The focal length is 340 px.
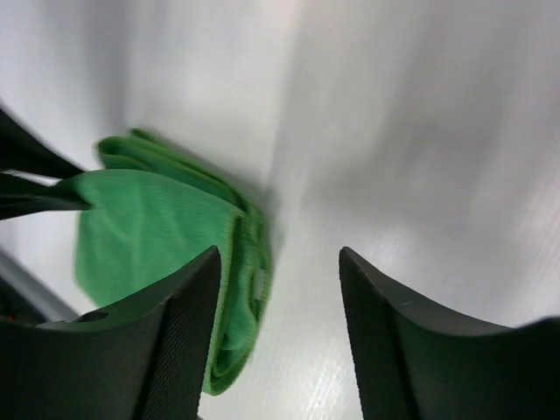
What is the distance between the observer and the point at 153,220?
0.704ft

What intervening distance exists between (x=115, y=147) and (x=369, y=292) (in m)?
0.215

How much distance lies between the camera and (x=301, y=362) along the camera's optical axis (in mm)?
231

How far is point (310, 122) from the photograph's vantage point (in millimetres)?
185

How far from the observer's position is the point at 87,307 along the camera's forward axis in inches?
14.54

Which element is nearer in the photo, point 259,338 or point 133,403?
point 133,403

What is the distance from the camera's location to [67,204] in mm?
228

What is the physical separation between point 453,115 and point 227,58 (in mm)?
128

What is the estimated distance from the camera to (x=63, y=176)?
23.4 cm

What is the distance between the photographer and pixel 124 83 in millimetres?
253

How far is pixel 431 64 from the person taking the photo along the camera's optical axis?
15.0 centimetres

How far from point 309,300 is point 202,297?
0.363 feet

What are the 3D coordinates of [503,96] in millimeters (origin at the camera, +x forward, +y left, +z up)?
(139, -89, 44)

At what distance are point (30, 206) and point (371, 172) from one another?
0.201 metres

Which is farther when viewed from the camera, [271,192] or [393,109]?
[271,192]

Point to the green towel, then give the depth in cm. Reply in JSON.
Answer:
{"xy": [149, 227], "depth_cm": 22.0}

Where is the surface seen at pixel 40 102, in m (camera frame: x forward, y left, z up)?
(0.316, 0.221, 0.093)

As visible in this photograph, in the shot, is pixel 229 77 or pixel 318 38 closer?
pixel 318 38
